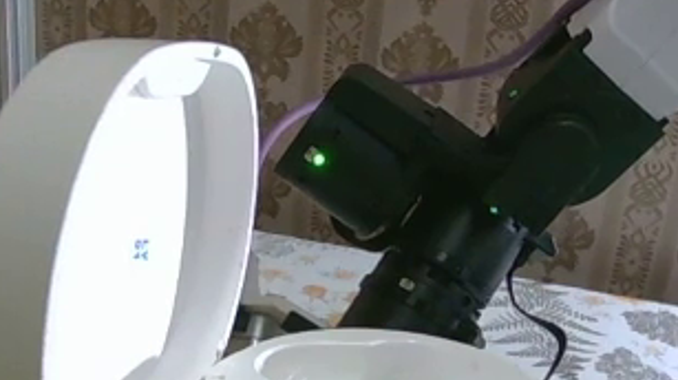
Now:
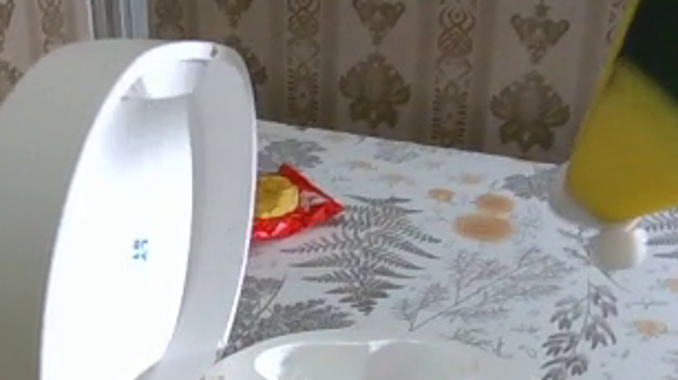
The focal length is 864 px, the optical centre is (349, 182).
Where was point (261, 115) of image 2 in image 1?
hidden
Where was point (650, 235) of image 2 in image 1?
[504, 332]
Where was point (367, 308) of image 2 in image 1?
out of view
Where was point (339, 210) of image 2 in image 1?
hidden
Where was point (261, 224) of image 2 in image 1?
hidden
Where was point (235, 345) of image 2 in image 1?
out of view
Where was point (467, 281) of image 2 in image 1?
out of view
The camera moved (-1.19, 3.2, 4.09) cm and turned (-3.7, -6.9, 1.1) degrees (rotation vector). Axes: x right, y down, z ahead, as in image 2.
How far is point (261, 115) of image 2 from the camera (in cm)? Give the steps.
Match in image 1: hidden, so can't triangulate
Estimated depth ≈ 83.7 cm
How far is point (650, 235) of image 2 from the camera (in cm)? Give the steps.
Match in image 1: (504, 332)
Lens distortion: small
With the camera's turn undone = (504, 332) rotated by (3.7, 6.9, -1.1) degrees = (615, 275)
Parallax in y = 275 - 235 = 40 px
Pixels from centre = 275 - 182 = 93 px
Depth = (focal length · move down - pixels from centre · move ahead) / parallax = (864 · 3.2 - 93 · 4.09) / 40 = (2764.8 - 380.37) / 40 = 2384.43 / 40 = 59.6 cm
